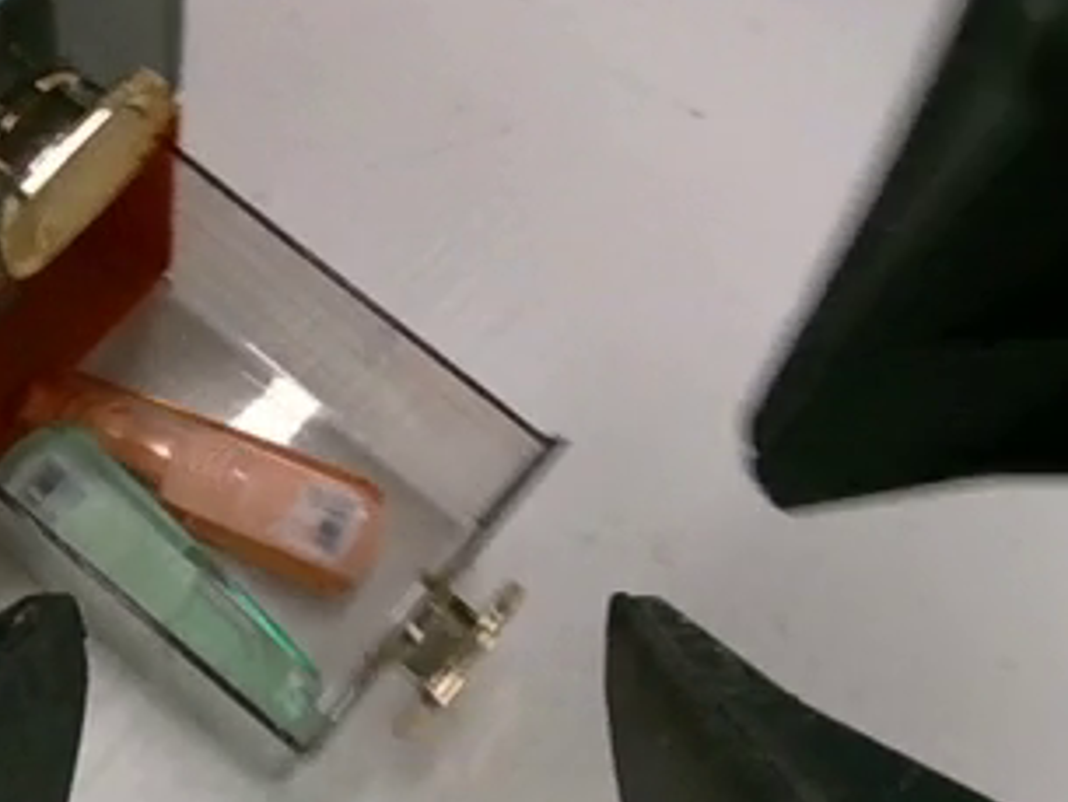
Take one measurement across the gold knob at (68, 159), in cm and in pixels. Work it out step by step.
True size ≈ 2.3 cm
Endpoints: (11, 102), (110, 201)
Apparent size = sqrt((110 - 11)^2 + (201 - 102)^2) = 140 px
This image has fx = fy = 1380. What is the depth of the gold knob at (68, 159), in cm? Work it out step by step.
Depth = focal length * true size / apparent size = 1380 * 2.3 / 140 = 22.7 cm
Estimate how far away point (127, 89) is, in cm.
21.7
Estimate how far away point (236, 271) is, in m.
0.344
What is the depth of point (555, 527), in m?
0.335
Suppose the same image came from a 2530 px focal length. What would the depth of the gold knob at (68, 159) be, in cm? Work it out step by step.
Depth = focal length * true size / apparent size = 2530 * 2.3 / 140 = 41.6 cm
